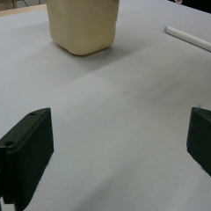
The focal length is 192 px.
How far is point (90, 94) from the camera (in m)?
0.23
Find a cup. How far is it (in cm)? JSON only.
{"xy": [82, 24], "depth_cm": 24.2}
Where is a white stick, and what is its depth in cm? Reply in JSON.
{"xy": [202, 42], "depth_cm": 34.0}
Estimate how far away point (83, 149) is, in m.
0.17
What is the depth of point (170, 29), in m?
0.37
